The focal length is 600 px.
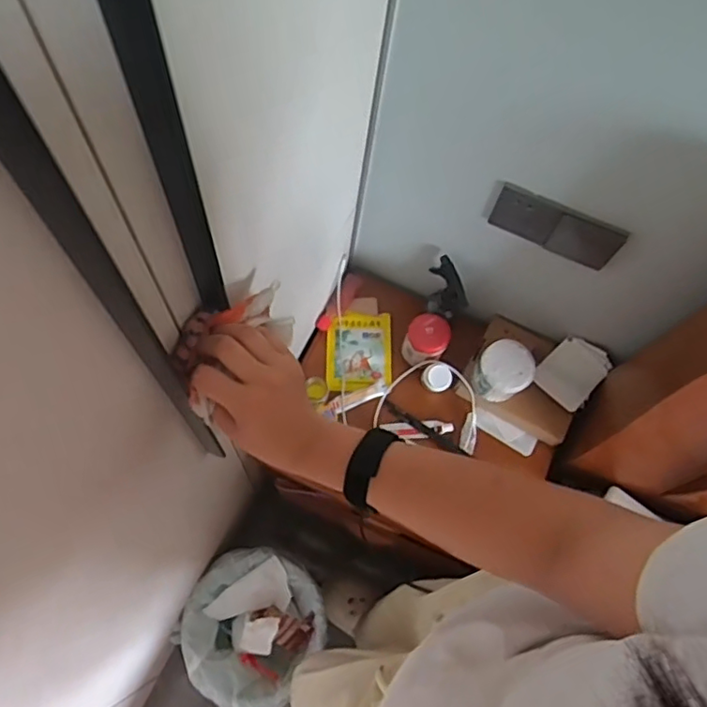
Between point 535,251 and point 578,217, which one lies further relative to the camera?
point 535,251

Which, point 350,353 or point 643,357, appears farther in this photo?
point 350,353

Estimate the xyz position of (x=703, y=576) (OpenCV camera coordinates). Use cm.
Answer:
(15.9, 10.1, 27.2)

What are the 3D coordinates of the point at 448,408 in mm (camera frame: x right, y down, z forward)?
(159, 92, 1000)

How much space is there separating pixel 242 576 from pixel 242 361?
2.561 feet

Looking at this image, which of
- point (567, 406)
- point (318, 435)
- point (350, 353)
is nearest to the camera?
point (318, 435)

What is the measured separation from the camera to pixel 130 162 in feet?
1.012

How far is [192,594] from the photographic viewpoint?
109.4cm

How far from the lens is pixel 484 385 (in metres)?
0.958

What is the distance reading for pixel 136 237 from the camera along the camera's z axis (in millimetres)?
346

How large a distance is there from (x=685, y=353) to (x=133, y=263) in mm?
811

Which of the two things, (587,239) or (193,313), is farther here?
(587,239)

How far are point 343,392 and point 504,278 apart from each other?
0.321 metres

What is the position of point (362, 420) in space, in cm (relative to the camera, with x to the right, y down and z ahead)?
(1.5, 11.2, 100.1)

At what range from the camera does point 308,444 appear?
492 mm

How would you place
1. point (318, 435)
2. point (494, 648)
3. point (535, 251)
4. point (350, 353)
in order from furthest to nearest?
point (350, 353) > point (535, 251) > point (318, 435) > point (494, 648)

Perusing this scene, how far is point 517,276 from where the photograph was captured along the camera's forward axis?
91.4 centimetres

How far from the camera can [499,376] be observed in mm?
933

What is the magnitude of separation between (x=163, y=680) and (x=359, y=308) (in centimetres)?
88.7

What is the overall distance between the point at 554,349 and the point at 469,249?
25.3cm

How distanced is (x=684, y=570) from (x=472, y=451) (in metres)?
0.716

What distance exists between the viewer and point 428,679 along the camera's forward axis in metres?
0.455

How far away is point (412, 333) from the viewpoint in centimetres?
99.3
